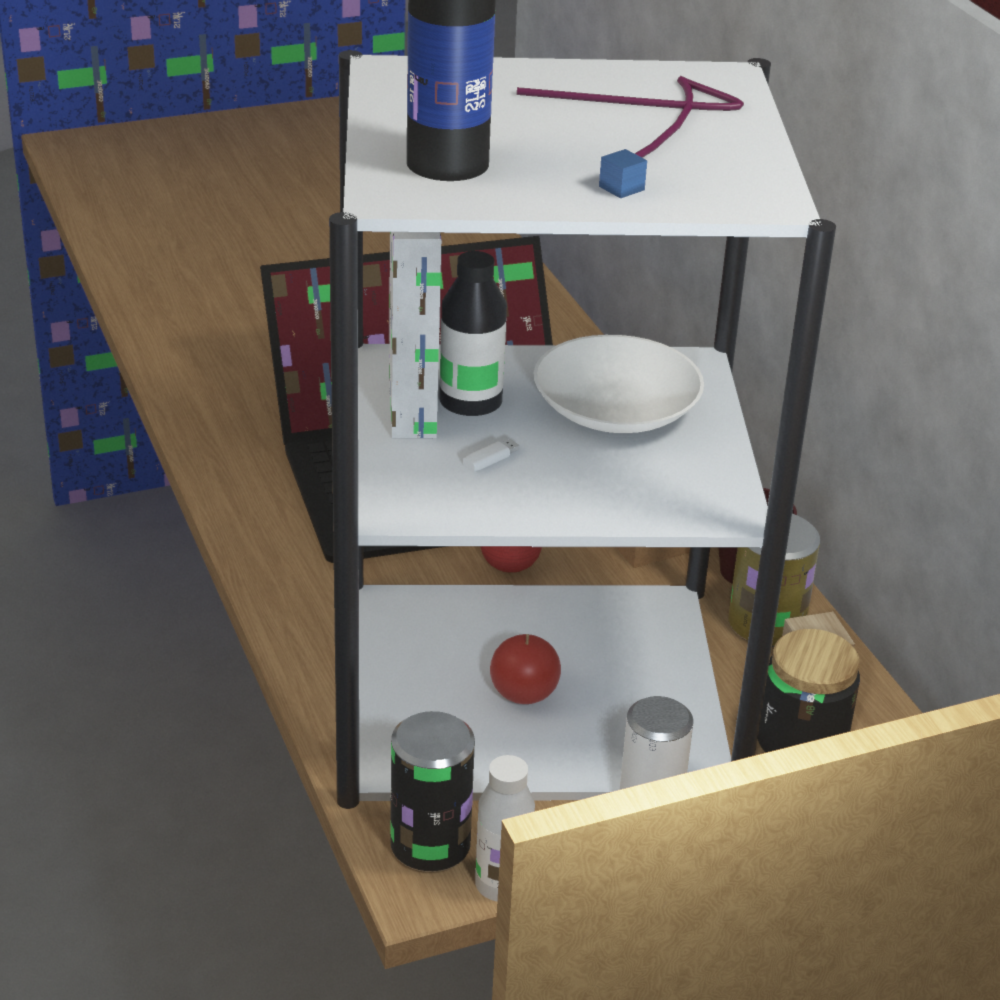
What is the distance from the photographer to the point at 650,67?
156.8 centimetres

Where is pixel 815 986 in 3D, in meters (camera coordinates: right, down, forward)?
(0.213, 0.328, 1.315)

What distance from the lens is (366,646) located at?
5.906ft

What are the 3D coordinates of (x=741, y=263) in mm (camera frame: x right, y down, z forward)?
(208, -204, 1682)

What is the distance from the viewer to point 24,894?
2.38m

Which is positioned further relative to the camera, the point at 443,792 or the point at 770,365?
the point at 770,365

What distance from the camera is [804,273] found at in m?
1.37

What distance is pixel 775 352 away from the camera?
232.1 centimetres

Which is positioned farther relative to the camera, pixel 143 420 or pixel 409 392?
pixel 143 420

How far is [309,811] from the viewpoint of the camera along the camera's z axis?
2.52 m

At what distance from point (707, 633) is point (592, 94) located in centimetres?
57.2

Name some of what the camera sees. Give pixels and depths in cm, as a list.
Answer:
- plug [490, 455]: 156.8 cm

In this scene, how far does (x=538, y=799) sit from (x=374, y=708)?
17.6 centimetres

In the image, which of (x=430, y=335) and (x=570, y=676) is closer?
(x=430, y=335)

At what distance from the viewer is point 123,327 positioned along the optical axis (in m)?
2.27

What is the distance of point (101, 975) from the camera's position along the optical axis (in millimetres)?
2282

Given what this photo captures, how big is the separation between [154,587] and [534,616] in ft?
3.85

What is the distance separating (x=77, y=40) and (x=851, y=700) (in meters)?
1.53
